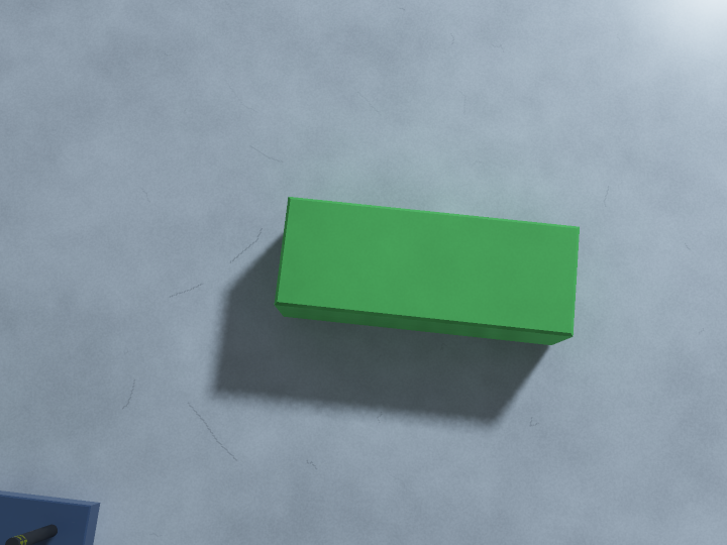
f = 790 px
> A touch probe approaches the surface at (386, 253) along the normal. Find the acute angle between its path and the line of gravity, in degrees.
0
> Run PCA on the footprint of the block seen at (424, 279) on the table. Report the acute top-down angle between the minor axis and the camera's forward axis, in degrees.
6
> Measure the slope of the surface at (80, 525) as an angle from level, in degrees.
1
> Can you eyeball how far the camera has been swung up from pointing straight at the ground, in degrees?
10
